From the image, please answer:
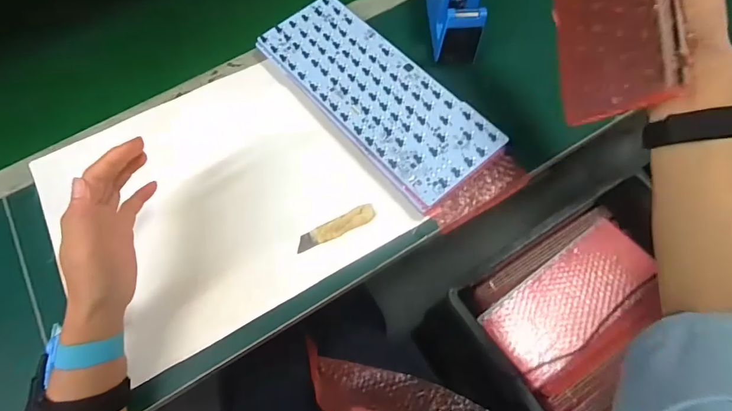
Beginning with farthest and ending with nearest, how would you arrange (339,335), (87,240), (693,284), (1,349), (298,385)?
(339,335) > (298,385) > (1,349) > (693,284) > (87,240)

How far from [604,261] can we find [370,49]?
22.00 inches

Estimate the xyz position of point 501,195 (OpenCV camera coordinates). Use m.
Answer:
(0.147, -0.011, 0.466)

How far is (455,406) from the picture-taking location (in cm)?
49.4

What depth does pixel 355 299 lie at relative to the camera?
0.764m

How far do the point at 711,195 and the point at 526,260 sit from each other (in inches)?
18.36

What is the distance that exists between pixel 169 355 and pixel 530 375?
0.551 meters

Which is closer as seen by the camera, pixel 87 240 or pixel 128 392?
pixel 87 240

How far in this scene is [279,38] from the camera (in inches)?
20.44

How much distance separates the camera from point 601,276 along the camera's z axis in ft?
2.424

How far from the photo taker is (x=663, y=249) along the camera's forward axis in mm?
360

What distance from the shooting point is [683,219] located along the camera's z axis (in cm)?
35.0

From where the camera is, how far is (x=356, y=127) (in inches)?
18.33

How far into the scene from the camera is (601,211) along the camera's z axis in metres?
0.849

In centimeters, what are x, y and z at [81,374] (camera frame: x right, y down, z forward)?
(-23.6, 14.0, 32.7)

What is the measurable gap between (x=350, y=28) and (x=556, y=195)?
0.889 meters

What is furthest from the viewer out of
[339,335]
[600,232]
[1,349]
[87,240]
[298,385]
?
[600,232]

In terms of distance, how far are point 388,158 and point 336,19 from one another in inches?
8.60

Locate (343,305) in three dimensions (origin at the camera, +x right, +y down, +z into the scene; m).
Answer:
(-0.042, 0.177, 0.731)

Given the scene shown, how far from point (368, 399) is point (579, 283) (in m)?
0.424

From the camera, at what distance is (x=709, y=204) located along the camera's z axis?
1.116 feet

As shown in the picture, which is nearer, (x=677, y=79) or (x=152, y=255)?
(x=677, y=79)

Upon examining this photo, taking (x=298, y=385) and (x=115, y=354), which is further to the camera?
(x=298, y=385)
